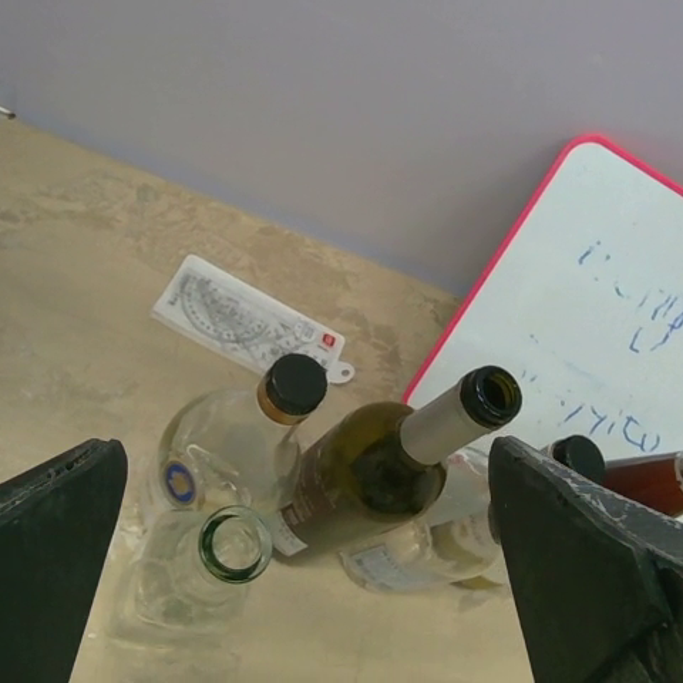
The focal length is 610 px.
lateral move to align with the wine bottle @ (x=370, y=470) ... Right by 2.7 cm.
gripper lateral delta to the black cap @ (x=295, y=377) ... Left by 1.1 cm.
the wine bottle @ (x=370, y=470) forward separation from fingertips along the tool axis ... 9.9 cm.
